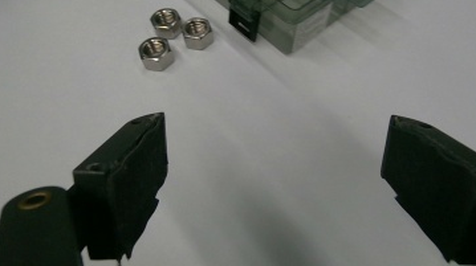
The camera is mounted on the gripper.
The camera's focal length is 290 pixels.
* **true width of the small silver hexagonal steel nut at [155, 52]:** 2 cm
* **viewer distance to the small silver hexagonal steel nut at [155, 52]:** 21 cm
